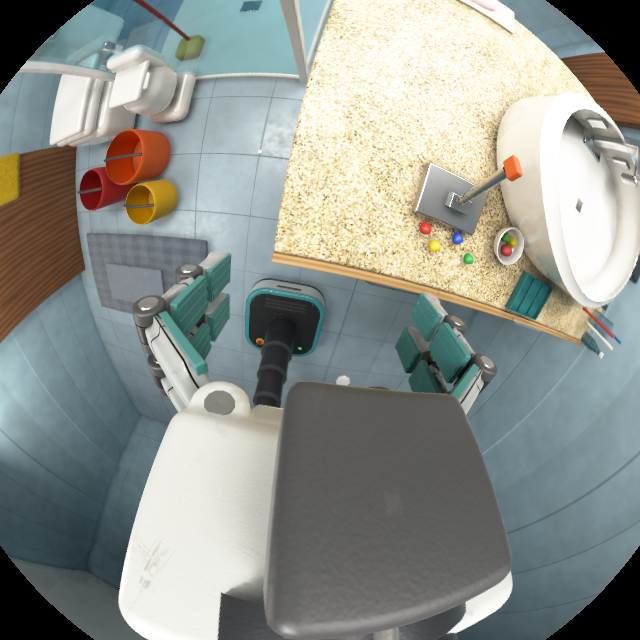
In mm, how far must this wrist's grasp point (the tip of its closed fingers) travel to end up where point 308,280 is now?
1314

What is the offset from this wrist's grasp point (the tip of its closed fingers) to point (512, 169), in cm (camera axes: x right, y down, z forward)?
(24.9, -18.6, 3.9)

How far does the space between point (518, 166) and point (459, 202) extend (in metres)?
0.139

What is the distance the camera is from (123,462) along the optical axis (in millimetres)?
1927

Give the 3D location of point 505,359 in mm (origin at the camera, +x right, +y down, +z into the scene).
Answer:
(1195, 254, 1178)

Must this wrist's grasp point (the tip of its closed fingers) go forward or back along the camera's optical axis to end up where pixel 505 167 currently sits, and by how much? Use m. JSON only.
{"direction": "forward", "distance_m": 0.051}

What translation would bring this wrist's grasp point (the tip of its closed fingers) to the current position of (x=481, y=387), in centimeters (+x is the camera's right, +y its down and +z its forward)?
(7.0, 4.0, -6.5)

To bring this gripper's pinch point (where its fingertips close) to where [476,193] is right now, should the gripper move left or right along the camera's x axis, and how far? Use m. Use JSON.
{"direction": "right", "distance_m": 0.243}

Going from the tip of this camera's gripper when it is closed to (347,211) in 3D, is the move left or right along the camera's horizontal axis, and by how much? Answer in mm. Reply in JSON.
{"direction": "right", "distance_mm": 47}

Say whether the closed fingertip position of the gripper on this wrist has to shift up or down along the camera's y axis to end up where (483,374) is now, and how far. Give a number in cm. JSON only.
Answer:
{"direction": "down", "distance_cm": 3.4}

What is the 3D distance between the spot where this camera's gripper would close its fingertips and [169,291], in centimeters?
9.1

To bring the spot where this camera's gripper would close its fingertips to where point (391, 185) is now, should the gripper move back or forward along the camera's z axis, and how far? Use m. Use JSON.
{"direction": "forward", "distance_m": 0.204}

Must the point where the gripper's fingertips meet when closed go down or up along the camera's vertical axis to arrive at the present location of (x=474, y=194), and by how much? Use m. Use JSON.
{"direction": "up", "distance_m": 0.188}

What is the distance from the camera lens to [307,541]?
1.5 cm

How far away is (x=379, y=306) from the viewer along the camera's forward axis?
1544 mm

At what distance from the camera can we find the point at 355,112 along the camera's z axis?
0.280 meters

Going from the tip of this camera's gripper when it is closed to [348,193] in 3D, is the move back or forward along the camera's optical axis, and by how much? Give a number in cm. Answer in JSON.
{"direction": "forward", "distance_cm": 21.5}

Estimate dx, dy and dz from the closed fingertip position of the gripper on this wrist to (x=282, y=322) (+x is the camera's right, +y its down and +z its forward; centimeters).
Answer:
(-20.9, 2.4, 114.5)
